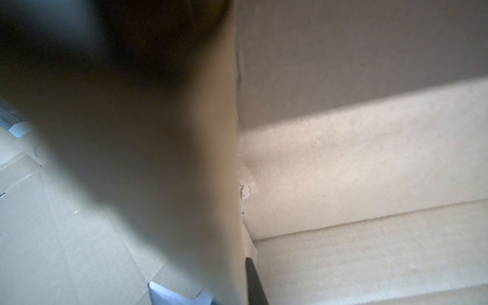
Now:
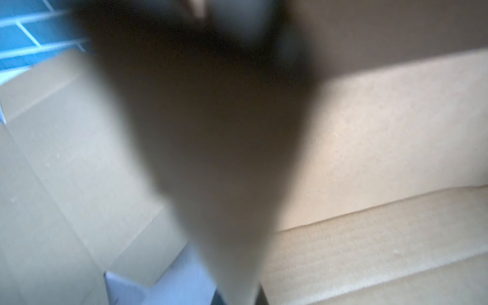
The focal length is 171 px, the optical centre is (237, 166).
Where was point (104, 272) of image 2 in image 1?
[148, 283]
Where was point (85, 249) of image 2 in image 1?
[128, 260]
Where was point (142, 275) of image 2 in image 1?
[180, 289]
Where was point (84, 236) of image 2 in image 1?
[128, 247]
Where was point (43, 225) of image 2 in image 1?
[94, 236]
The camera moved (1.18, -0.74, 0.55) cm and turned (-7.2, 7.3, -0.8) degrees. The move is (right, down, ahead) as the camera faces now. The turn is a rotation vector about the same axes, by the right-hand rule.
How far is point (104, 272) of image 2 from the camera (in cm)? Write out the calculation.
In image 1: (148, 283)
Lens distortion: small, but non-square pixels can throw off triangulation
Depth ≈ 15.0 cm
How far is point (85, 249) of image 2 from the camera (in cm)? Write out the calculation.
In image 1: (128, 260)
Lens distortion: small, but non-square pixels can throw off triangulation
Depth ≈ 16.0 cm
